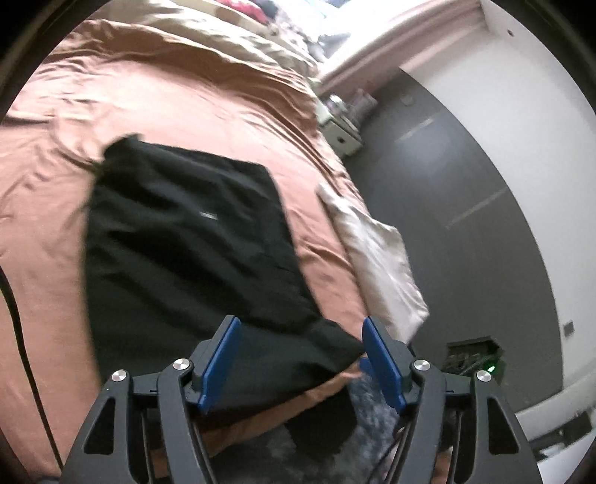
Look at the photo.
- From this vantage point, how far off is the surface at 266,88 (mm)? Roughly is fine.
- 595 millimetres
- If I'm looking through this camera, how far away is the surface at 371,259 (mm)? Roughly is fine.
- 505 millimetres
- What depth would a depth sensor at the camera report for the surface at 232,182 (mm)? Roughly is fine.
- 261 millimetres
